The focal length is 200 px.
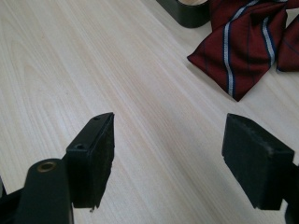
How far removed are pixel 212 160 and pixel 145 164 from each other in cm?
5.6

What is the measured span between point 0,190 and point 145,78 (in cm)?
24.5

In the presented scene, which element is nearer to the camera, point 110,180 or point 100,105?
point 110,180

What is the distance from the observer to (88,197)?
7.2 cm

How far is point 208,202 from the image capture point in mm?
159

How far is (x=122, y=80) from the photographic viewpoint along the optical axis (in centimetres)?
20.0

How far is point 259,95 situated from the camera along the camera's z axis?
175 mm

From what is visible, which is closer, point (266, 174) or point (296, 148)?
point (266, 174)

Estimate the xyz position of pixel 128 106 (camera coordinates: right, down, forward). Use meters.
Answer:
(-0.020, -0.005, 0.191)

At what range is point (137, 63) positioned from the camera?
0.203 m

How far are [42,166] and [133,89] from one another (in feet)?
0.447

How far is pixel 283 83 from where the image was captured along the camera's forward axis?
175mm

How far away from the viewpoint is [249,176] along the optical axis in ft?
0.263

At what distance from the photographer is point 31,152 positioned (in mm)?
194

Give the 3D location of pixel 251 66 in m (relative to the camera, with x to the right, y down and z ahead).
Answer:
(0.088, -0.039, 0.175)

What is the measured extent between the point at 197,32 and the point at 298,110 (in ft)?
0.373

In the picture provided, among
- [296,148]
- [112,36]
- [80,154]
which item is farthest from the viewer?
[112,36]

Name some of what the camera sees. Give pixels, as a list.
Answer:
- striped bow tie (254,37)
